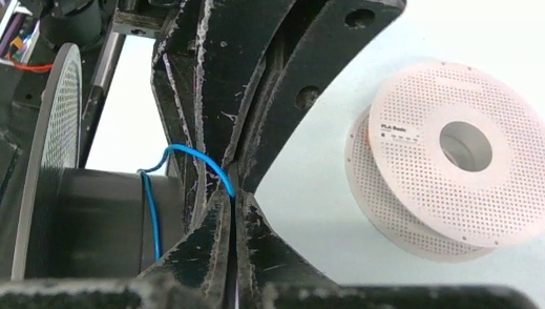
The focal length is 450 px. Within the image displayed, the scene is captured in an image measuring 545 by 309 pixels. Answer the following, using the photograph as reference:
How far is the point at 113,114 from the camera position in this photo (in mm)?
460

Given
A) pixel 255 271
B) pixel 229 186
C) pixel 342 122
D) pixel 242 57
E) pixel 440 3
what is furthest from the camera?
pixel 440 3

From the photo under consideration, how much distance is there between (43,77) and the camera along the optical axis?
1.483 feet

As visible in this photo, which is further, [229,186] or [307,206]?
[307,206]

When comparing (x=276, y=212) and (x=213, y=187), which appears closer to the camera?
(x=213, y=187)

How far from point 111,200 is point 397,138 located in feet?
1.02

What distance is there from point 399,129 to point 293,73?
33.2cm

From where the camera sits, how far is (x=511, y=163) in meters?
0.46

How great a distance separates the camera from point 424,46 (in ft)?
1.94

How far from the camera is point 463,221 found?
1.369 feet

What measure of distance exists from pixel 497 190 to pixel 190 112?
36.6 centimetres

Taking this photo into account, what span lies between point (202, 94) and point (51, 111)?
5.7 centimetres

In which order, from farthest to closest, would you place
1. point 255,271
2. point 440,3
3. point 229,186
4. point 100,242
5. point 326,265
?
point 440,3 > point 326,265 > point 100,242 > point 229,186 > point 255,271

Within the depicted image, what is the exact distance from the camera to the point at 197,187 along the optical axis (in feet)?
0.53

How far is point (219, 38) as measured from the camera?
0.12 m

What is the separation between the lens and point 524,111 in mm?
486

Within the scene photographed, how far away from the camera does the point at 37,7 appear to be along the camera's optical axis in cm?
37.9

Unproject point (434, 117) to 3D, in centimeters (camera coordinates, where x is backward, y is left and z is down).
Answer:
(-46.0, -15.9, -3.7)

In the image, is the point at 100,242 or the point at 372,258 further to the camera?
the point at 372,258

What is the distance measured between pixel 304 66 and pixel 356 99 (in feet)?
1.35

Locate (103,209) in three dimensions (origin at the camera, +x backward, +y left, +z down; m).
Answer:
(-0.193, 0.075, 0.024)

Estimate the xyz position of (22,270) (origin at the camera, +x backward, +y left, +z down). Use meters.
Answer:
(-0.125, 0.072, 0.034)

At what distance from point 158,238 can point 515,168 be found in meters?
0.39
